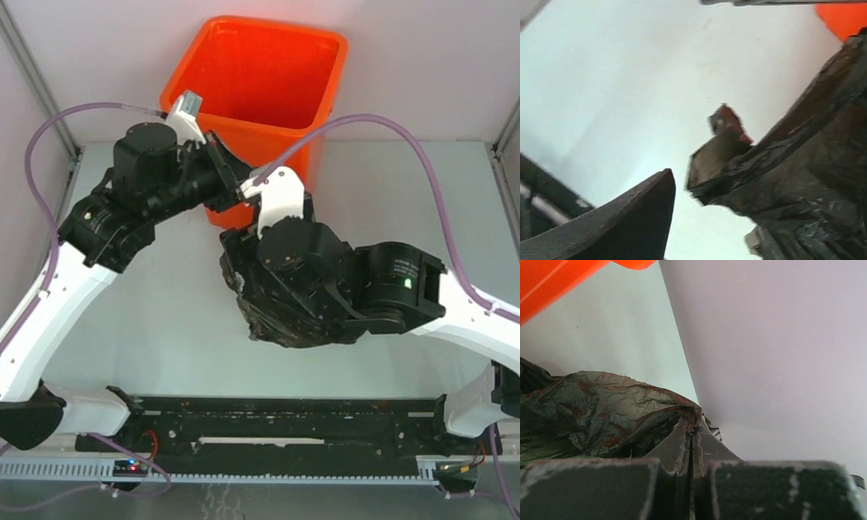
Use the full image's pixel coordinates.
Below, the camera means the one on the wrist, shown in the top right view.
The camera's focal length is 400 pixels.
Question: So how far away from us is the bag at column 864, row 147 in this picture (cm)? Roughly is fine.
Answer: 15

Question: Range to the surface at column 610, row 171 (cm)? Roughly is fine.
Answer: 58

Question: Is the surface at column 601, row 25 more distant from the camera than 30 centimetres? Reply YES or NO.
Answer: YES

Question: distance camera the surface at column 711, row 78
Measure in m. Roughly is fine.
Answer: 0.60

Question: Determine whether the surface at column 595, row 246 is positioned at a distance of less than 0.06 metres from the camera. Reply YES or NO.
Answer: NO

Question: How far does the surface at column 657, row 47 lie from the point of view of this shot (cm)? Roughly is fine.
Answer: 63

